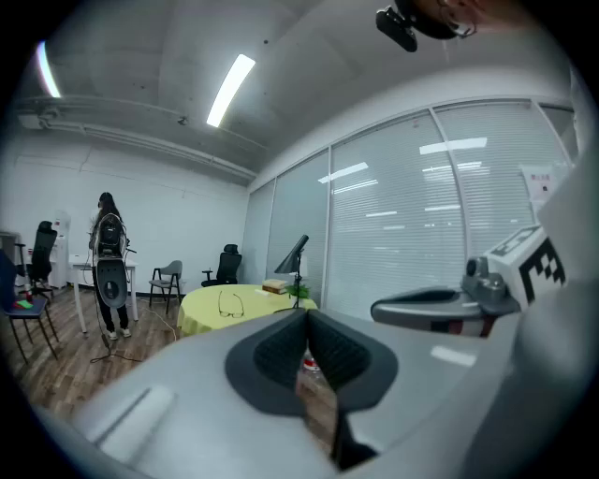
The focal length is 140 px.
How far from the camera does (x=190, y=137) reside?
6.850 feet

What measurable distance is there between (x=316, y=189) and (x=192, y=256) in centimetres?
271.4

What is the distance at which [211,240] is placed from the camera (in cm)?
269.8

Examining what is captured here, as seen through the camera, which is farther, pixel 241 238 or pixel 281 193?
pixel 241 238

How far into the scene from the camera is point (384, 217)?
1.02 m

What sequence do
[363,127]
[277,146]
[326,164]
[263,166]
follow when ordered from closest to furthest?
[363,127], [326,164], [277,146], [263,166]

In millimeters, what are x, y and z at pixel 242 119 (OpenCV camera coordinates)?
(-1223, -2440, 2251)

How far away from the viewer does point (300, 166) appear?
6.178 feet

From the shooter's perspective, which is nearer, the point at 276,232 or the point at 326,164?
the point at 326,164

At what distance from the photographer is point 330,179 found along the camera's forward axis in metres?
1.46

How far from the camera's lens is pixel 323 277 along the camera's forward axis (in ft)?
4.34

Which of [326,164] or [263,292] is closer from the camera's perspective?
[263,292]

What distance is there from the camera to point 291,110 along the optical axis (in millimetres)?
2074

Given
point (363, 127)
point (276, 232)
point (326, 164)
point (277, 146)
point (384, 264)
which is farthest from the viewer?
point (277, 146)

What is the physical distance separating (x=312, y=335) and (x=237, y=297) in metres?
1.14

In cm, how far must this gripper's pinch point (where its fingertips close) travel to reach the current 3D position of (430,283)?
107.2

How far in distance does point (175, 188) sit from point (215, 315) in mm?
3025

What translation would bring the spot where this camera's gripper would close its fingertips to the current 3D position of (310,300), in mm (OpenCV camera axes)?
(56, 472, 1010)

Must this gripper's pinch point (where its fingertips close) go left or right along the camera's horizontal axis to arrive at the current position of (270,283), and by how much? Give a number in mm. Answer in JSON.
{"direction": "left", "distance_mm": 325}

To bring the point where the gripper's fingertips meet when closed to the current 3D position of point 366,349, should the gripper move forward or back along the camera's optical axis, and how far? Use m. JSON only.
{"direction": "back", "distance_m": 0.059}

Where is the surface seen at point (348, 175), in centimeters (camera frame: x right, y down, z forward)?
(46.0, -63.0, 130.9)

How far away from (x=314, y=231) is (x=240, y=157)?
2.79 m

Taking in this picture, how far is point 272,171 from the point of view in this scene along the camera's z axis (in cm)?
244.8

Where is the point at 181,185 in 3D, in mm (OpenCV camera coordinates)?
(-2532, -1096, 2303)

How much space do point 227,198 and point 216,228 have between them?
0.74 meters

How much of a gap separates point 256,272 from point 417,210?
2330 millimetres

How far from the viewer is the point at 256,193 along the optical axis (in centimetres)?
286.8
